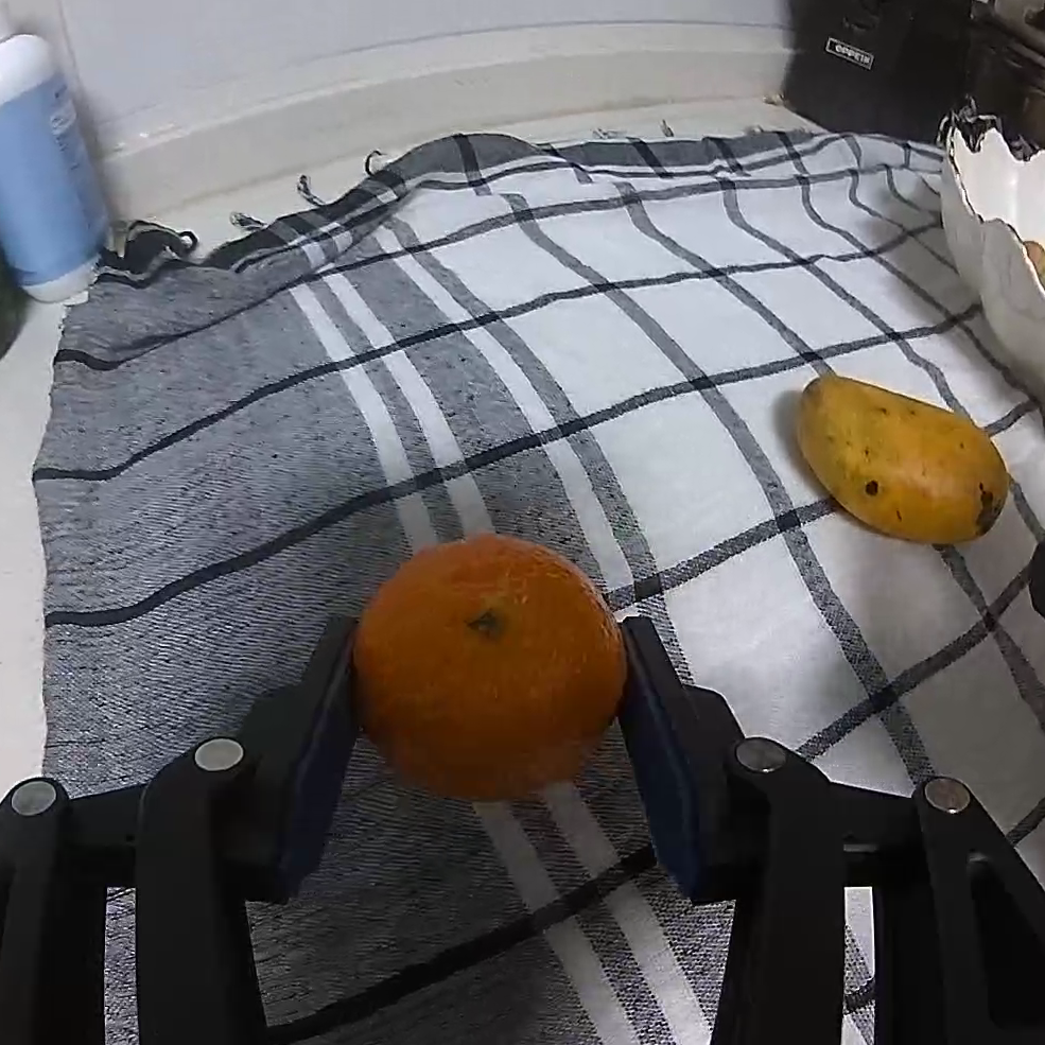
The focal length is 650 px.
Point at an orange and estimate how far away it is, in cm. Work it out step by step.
Position in the image: (486, 652)
Edges: (353, 667), (625, 667)
Apparent size = 625 - 353 = 272 px
Real size ≈ 4.3 cm
Distance from the camera = focal length * real size / apparent size = 650 * 4.3 / 272 = 10.3 cm
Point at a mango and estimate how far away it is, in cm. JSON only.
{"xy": [905, 466], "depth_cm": 16.1}
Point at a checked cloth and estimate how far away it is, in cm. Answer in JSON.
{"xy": [575, 346], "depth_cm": 23.7}
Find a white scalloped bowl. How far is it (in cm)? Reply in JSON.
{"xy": [999, 197], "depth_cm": 27.5}
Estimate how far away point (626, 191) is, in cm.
30.6
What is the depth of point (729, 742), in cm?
7.9
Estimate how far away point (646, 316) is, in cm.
24.8
